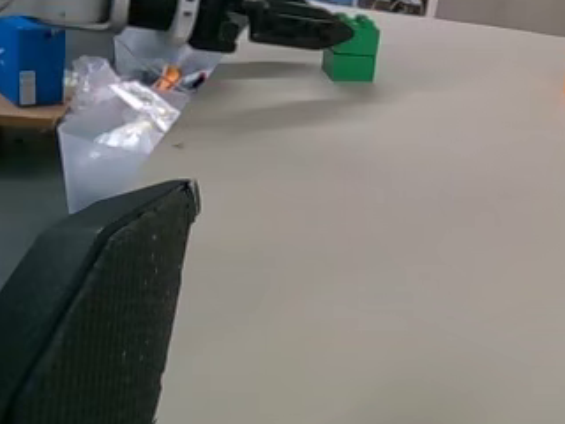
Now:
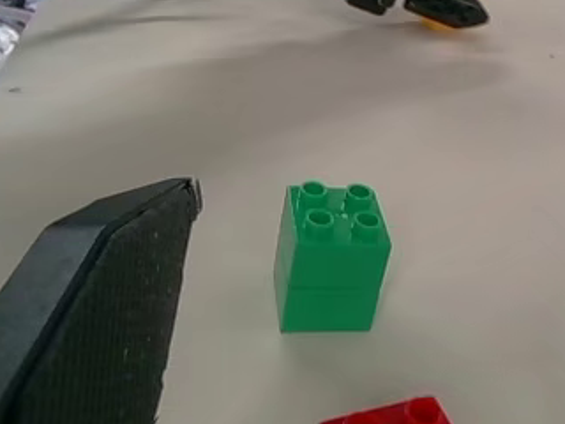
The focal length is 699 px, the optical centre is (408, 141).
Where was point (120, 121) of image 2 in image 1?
[270, 178]
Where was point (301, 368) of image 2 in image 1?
out of view
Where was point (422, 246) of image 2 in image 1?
out of view
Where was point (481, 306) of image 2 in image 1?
out of view
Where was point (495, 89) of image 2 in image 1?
out of view
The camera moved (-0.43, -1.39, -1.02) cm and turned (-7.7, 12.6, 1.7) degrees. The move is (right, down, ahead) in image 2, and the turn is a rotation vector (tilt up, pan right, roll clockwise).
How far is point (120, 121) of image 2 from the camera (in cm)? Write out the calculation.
Match in image 1: (270, 178)
Lens distortion: small
With the camera's turn undone = (270, 178) rotated by (7.7, -12.6, -1.7) degrees = (99, 90)
Disparity in y = 90 - 121 = -31 px
Pixels from centre = 90 - 141 = -51 px
Depth = (focal length × move down - pixels from centre × move ahead) / disparity = (699 × (-1.39) - (-51) × (-1.02)) / (-31) = (-971.61 - 52.02) / (-31) = -1023.63 / (-31) = 33.0 cm
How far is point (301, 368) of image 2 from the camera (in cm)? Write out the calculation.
Match in image 1: out of view, so can't triangulate
Estimated depth ≈ 22.3 cm
